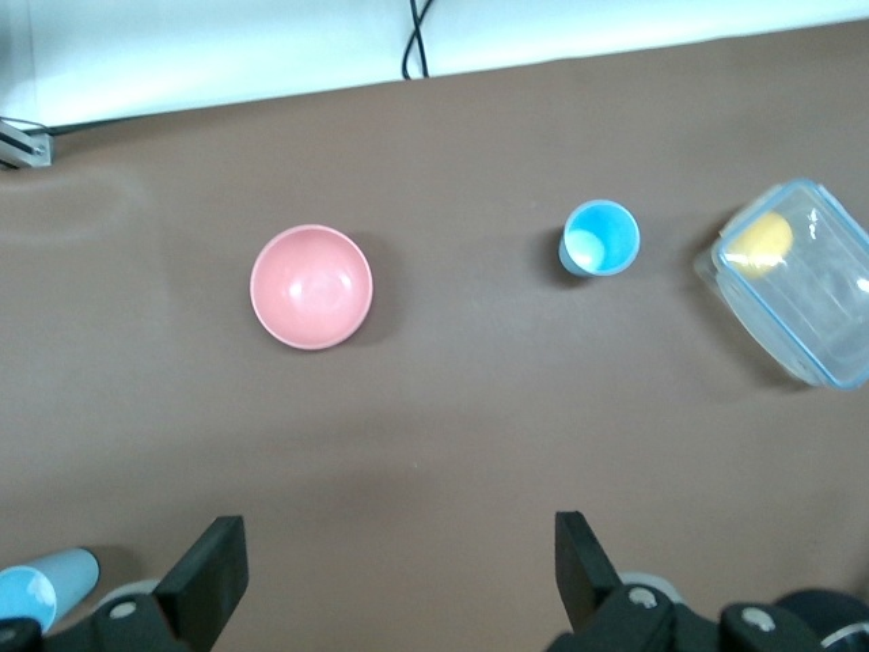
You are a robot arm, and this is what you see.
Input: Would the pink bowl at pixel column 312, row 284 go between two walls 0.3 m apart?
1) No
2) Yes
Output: 2
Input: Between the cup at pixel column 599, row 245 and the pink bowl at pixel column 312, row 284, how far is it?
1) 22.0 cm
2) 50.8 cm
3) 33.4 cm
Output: 3
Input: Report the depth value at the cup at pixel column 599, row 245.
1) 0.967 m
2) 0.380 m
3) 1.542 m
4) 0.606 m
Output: 4
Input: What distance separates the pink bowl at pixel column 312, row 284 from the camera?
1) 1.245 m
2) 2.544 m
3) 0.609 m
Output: 3
